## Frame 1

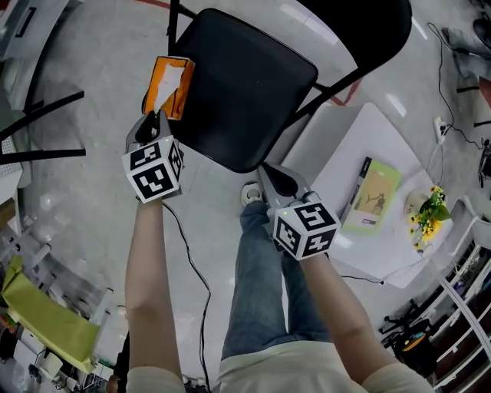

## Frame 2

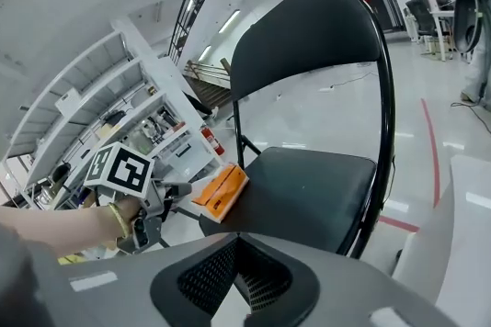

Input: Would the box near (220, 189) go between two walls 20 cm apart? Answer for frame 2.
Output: Yes.
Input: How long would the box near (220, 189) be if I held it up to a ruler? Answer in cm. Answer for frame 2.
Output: 15.2
